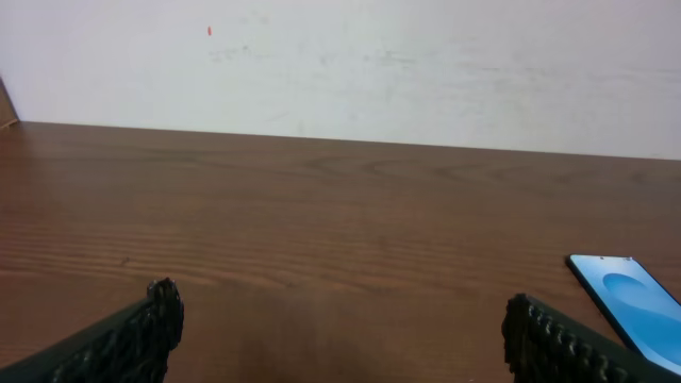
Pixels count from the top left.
Prompt: The phone: how far in front of the fingers, along the direction the hand points?
(1) 164 mm
(2) 87 mm
Response: 1

Prompt: The phone — left of the gripper or not?
(1) No
(2) Yes
Response: 1

